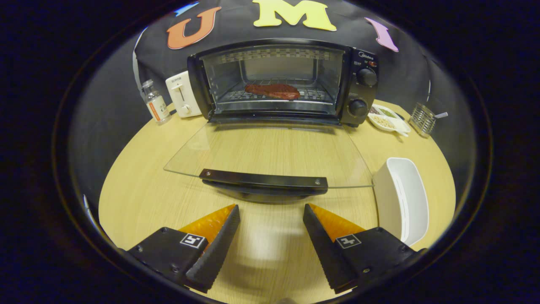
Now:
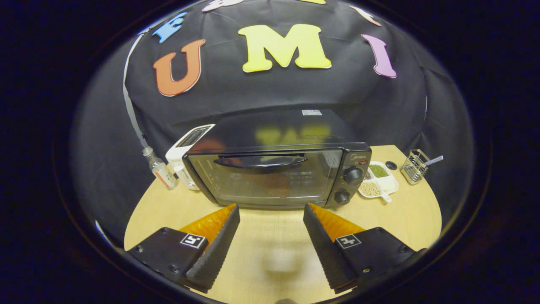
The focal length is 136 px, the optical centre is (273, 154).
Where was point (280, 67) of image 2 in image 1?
[288, 25]
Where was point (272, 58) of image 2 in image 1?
[282, 18]
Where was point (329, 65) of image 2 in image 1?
[334, 29]
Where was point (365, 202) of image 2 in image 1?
[380, 134]
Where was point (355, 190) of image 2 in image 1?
[370, 102]
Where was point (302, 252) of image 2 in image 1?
[320, 172]
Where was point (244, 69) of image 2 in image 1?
[255, 24]
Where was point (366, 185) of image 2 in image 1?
[378, 118]
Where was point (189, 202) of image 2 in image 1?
[178, 132]
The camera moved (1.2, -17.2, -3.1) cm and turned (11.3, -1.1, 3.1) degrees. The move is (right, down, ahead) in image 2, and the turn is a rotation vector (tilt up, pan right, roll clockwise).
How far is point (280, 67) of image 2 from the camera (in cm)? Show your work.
Same point in image 1: (288, 25)
Lens distortion: too large to triangulate
Depth ≈ 42.1 cm
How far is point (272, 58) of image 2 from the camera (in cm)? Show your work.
Same point in image 1: (282, 18)
Lens distortion: too large to triangulate
Depth ≈ 39.8 cm
